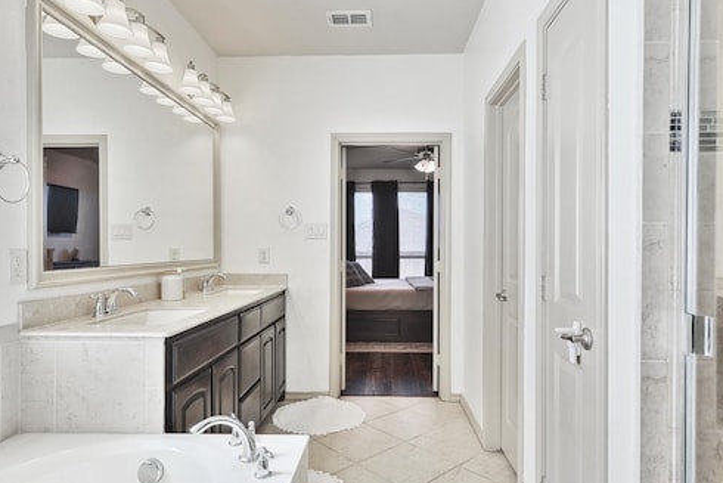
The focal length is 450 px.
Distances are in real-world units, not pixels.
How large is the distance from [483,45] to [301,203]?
1.72 m

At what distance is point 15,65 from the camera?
168 centimetres

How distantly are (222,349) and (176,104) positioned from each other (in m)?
1.63

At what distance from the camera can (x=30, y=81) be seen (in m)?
1.73

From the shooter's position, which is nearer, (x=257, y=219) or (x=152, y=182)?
(x=152, y=182)

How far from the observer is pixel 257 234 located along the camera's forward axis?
3.61 m

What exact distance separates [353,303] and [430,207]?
3.10 metres

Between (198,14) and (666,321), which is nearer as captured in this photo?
(666,321)

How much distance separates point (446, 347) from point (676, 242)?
2.59 m

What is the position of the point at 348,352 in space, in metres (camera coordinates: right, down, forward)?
(-0.13, 1.16, 4.76)

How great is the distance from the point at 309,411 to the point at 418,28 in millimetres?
2808

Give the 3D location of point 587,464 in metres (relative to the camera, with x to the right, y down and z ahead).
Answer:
(0.67, 0.66, 1.32)

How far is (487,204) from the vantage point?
8.79 ft

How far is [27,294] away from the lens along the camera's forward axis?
172 centimetres

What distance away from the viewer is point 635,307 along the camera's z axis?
3.46ft

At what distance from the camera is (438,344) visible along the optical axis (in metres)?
3.58

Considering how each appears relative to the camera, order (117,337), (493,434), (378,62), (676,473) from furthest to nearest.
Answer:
(378,62) → (493,434) → (117,337) → (676,473)

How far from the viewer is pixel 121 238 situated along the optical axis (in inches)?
93.8

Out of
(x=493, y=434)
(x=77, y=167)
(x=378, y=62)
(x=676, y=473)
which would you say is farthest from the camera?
(x=378, y=62)

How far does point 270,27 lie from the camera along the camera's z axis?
124 inches

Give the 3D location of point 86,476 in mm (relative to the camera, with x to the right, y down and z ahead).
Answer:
(-858, 733, 1437)

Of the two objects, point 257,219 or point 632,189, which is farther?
point 257,219

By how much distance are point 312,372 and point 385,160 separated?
13.8 ft
